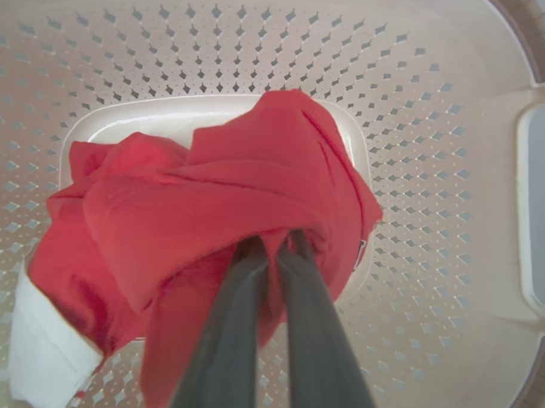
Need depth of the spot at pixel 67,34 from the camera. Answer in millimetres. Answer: 149 mm
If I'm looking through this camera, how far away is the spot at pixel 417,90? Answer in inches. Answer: 7.5 in
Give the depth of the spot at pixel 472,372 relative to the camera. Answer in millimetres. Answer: 157 mm
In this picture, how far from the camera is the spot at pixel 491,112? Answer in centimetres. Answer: 15.5 cm
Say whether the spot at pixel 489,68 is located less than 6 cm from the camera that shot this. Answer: No
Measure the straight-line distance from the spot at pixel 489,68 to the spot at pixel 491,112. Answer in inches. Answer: 0.9 in
